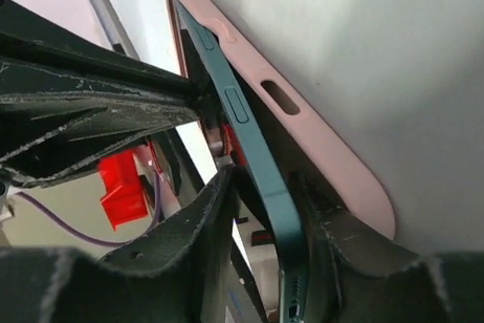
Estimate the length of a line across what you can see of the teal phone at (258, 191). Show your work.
Physical span: about 11.4 cm
Edge pixels: (200, 24), (302, 317)
Span in the image = sqrt((302 - 200)^2 + (317 - 24)^2) = 310 px
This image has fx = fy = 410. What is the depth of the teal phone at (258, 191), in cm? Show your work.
Distance from the camera = focal length * physical span / span in the image = 410 * 11.4 / 310 = 15.1 cm
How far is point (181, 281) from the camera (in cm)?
6.0
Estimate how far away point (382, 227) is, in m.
0.11
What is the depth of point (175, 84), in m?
0.16
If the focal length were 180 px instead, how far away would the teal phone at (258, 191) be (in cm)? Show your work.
Distance from the camera = focal length * physical span / span in the image = 180 * 11.4 / 310 = 6.6 cm
